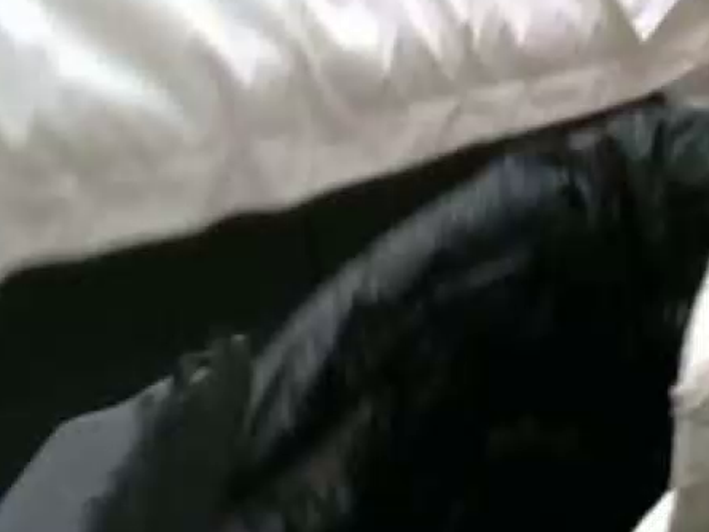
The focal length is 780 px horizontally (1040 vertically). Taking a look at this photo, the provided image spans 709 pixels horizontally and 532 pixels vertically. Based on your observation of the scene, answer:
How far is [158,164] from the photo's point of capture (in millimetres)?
579

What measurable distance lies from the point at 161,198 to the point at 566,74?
46.0cm

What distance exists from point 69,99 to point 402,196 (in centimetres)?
30.6

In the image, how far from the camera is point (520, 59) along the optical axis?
2.610 ft

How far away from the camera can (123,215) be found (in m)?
0.574

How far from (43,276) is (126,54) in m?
0.127

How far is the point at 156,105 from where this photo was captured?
569 mm

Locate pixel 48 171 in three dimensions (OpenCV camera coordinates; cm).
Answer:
(-18.8, -4.2, 53.6)

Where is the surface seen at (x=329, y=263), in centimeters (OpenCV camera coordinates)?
(-1.9, 0.0, 71.8)

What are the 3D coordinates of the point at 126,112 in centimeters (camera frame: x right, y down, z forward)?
(-14.6, -7.4, 55.9)

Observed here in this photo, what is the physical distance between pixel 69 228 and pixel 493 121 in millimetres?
413

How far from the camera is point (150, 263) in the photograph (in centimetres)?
61.3

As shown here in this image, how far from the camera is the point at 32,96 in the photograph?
52.3 cm

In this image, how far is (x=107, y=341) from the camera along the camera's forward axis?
23.98 inches

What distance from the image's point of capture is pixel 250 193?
628 millimetres

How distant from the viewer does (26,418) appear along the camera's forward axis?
1.918 ft
